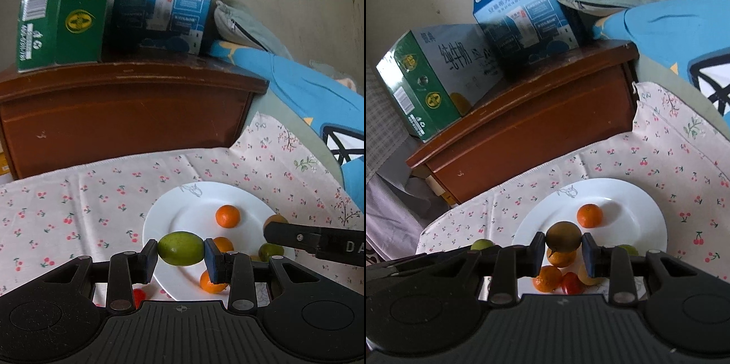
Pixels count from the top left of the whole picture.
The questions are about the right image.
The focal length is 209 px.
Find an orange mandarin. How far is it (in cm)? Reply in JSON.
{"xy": [589, 215], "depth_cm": 25.4}
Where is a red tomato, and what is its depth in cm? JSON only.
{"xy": [571, 282], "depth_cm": 20.5}
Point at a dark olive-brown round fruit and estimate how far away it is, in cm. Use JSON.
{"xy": [563, 236], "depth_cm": 13.7}
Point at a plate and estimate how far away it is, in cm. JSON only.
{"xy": [635, 202], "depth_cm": 25.7}
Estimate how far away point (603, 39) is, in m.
0.373
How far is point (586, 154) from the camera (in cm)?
38.0
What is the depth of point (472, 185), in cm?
42.4
